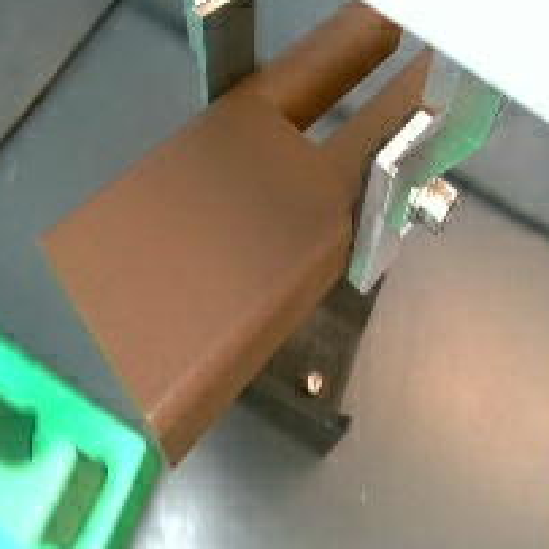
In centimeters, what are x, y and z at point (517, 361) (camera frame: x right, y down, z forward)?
(19.1, 5.1, 33.5)

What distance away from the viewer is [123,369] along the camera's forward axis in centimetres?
10.5

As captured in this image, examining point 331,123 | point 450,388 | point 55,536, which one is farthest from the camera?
point 331,123

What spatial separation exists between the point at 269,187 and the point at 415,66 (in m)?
0.081

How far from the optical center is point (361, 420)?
1.010 feet

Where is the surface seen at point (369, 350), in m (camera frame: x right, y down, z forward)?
(0.072, 0.043, 0.327)

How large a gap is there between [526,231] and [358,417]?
207 mm

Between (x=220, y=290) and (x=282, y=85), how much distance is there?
0.079m

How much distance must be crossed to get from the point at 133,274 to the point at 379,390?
0.789 feet

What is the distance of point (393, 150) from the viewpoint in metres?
0.116

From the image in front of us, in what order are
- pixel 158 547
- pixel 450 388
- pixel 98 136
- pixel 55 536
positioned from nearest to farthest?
pixel 55 536 < pixel 158 547 < pixel 450 388 < pixel 98 136

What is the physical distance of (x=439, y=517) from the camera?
289 mm

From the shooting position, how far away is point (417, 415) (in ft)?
1.027

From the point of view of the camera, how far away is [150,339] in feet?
0.357

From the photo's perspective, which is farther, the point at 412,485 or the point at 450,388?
the point at 450,388

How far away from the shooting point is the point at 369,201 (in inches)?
4.85

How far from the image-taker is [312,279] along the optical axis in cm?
13.1

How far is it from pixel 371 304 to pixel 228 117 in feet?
0.641

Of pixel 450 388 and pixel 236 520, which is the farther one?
pixel 450 388

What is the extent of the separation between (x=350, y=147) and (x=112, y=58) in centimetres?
34.3

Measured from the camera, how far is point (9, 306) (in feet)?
1.024

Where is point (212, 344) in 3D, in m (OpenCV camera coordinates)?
(-0.016, 0.014, 0.111)

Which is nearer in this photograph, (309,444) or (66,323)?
(309,444)
